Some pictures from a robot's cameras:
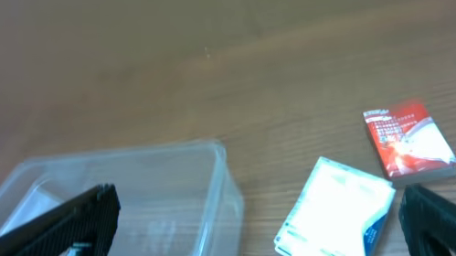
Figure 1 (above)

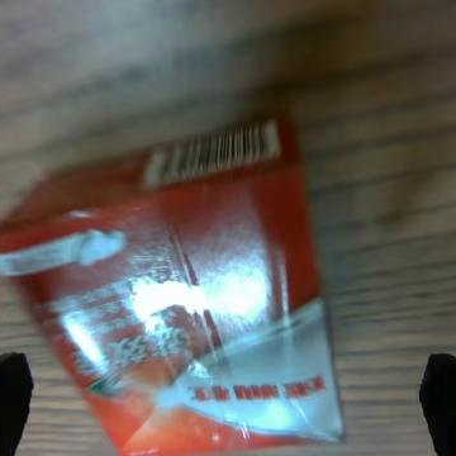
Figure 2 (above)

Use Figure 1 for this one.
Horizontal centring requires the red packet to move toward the left.
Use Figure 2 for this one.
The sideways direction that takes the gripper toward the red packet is left.
